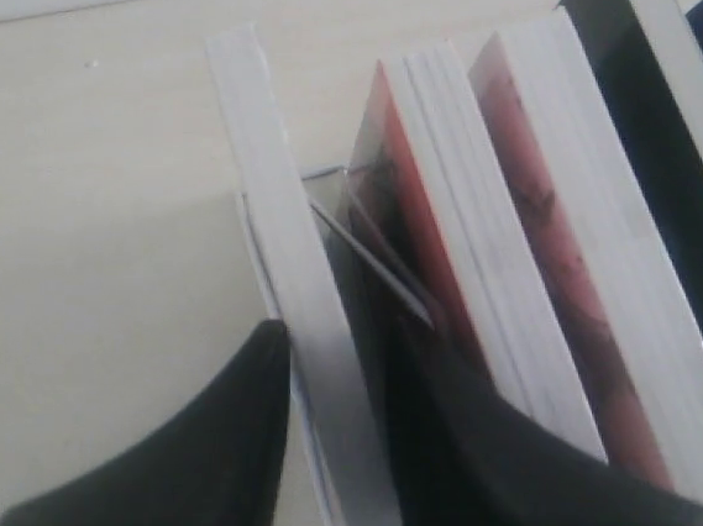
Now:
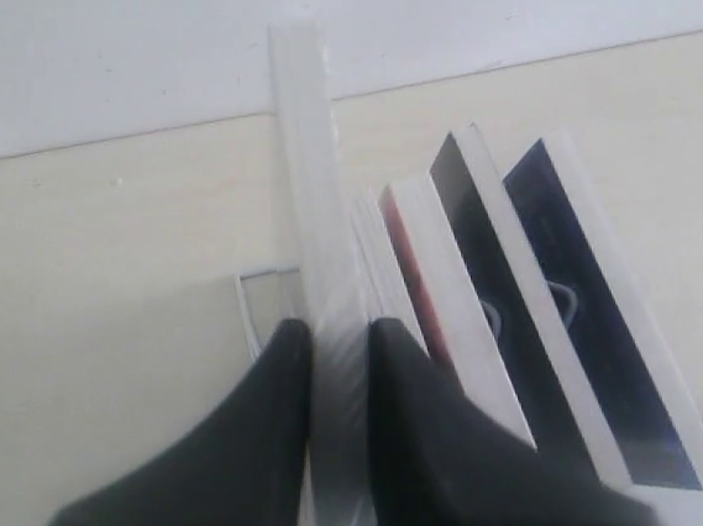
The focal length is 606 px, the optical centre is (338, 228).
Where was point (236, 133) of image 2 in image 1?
[245, 0]
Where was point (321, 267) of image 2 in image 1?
moved
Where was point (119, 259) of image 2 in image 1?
[98, 164]
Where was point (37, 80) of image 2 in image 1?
out of view
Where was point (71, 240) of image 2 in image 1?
[34, 138]
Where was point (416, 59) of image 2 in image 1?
out of view
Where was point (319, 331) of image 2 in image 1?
moved
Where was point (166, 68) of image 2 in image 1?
out of view
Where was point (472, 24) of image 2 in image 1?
out of view
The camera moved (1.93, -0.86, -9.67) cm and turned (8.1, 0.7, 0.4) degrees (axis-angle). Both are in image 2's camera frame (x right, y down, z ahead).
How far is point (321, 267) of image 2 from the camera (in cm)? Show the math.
Match in image 1: it moved, so can't triangulate
Estimated depth: about 11.4 cm
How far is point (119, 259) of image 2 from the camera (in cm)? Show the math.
Match in image 1: (98, 164)
Lens distortion: small
Without the rotation = (98, 164) rotated by (-8.1, -0.7, -0.4) degrees = (90, 252)
Disparity in x = 90 - 119 = -29 px
Pixels from centre = 90 - 338 = -248 px
Depth = (focal length * move right - pixels from centre * move ahead) / disparity = (606 * 1.93 - (-248) * (-9.67)) / (-29) = (1169.58 - 2398.16) / (-29) = -1228.58 / (-29) = 42.4 cm
